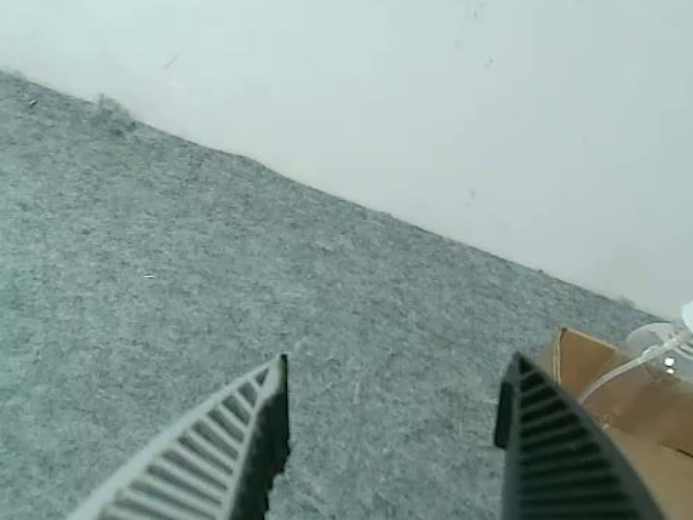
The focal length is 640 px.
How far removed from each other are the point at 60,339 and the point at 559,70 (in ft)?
1.072

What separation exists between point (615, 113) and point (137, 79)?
32.2 centimetres

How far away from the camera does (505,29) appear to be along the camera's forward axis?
399 mm

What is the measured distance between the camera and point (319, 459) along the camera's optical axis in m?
0.302

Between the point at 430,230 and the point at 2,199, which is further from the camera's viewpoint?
the point at 430,230

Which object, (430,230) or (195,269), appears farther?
(430,230)

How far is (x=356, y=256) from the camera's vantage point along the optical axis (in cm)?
43.4

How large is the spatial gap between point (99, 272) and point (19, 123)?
147 mm

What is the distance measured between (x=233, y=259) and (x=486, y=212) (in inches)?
7.65

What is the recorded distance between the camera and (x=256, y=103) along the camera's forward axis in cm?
45.3

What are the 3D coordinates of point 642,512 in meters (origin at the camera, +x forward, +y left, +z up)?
(0.081, -0.038, -0.032)

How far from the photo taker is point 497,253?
49.4 centimetres

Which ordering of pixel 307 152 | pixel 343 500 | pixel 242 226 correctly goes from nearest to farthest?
pixel 343 500, pixel 242 226, pixel 307 152

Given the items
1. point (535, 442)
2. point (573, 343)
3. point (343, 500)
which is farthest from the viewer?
point (573, 343)

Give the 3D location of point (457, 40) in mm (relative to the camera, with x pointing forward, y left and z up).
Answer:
(407, -70, 137)

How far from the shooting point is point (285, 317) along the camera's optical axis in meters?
0.367

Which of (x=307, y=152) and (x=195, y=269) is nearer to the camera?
(x=195, y=269)

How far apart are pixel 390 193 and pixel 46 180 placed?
0.229 m

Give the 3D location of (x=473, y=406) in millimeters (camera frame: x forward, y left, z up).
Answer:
(362, -72, -83)

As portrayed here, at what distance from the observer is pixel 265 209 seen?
44.0 centimetres

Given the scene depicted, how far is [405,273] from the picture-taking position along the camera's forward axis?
436mm

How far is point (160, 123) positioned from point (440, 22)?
0.211 meters

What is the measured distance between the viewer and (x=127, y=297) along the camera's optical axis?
1.120 feet
